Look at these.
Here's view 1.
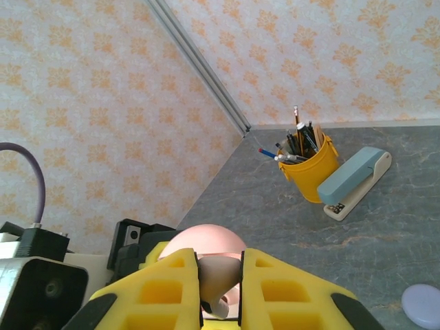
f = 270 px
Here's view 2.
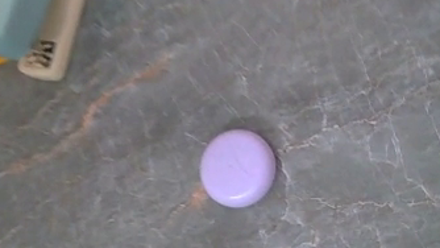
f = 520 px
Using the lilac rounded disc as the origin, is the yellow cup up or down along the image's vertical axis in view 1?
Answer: up
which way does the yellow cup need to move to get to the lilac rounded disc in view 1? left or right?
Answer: right
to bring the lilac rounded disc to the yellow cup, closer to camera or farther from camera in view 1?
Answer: farther
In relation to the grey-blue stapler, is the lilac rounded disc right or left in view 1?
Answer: right
